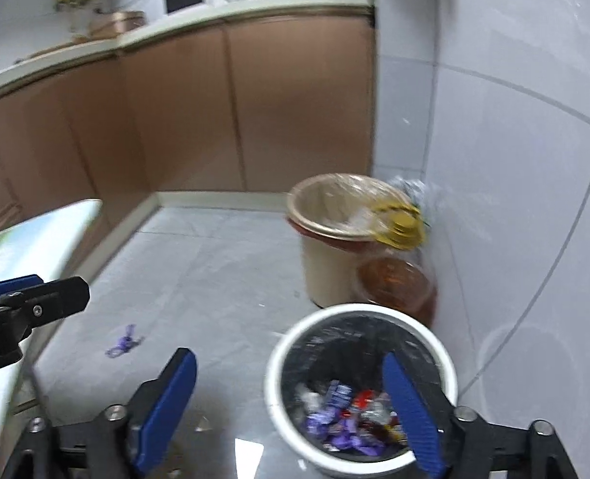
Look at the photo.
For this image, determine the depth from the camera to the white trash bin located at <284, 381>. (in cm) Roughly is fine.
36 cm
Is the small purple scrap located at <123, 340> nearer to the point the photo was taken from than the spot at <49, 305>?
nope
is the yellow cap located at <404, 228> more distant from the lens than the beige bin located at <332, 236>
nope
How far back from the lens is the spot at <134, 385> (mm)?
579 mm
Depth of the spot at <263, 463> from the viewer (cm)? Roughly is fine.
45 cm
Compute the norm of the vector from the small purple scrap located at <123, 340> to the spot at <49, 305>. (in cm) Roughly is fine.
71 cm
